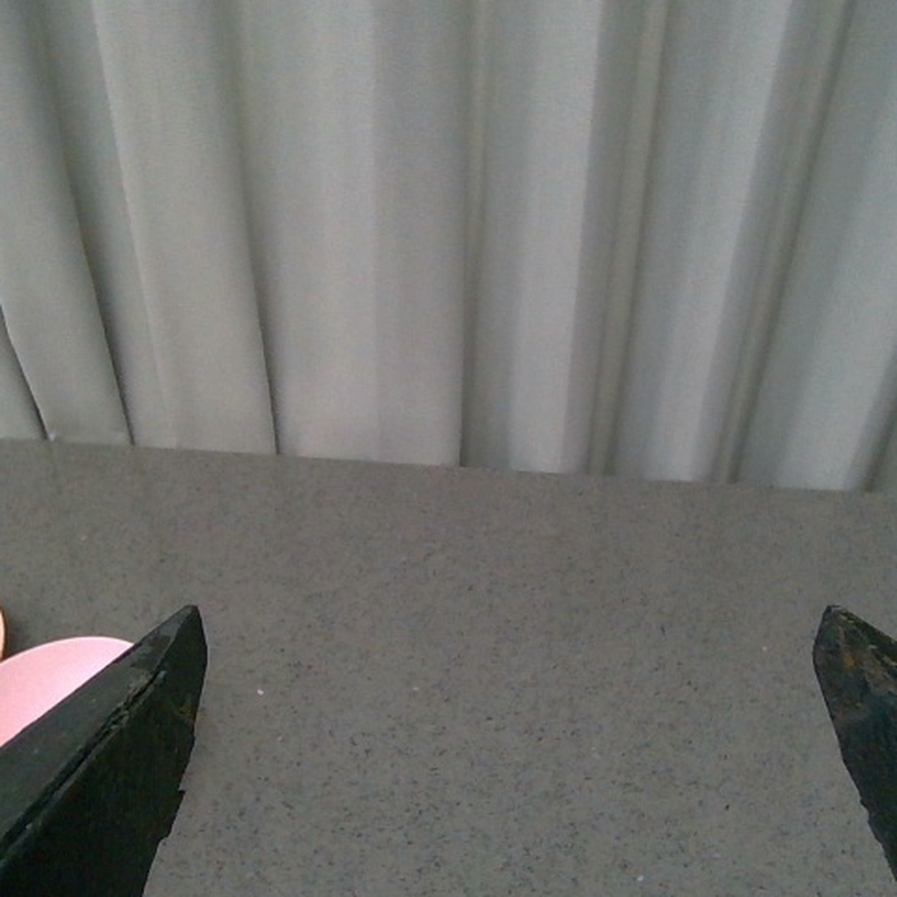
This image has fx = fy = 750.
Project the fingertip-to-plate at <25, 686> vector onto the approach axis: how long is it in millimetres? Answer: 218
You're trying to reach the plate at <25, 686>. Move left or right? Answer: left
Looking at the wrist camera feed, what's the up/down separation between the plate at <25, 686> and the gripper's pointing line in millimetres? Use signs: + is down. Answer: 249
